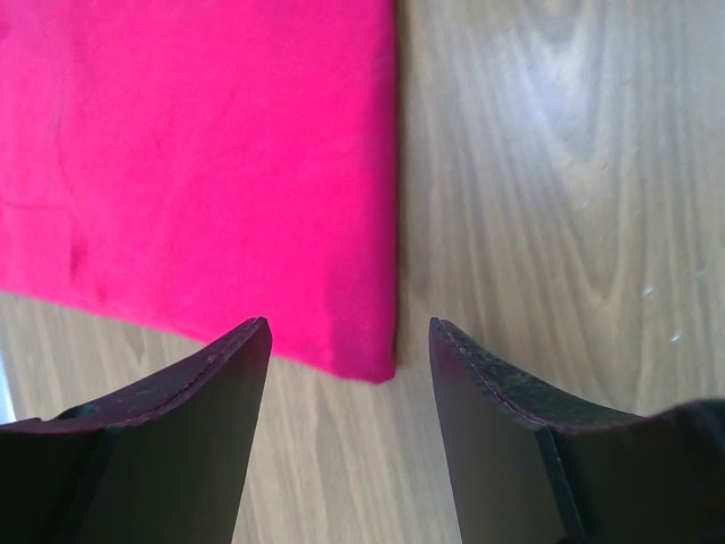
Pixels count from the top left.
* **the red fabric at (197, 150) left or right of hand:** left
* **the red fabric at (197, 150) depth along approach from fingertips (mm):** 104
